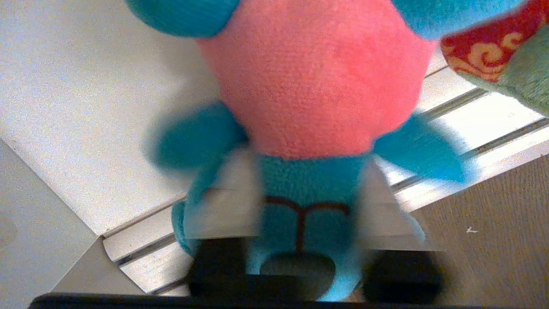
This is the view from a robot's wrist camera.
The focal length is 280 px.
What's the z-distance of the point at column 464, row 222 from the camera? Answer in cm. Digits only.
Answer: 36.4
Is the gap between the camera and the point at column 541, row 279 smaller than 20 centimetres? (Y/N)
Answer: N
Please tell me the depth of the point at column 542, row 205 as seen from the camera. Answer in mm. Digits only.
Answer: 358
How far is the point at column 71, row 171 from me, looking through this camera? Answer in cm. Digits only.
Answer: 18.5
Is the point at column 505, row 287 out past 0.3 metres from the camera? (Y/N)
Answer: Y
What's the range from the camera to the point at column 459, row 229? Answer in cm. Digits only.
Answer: 36.8
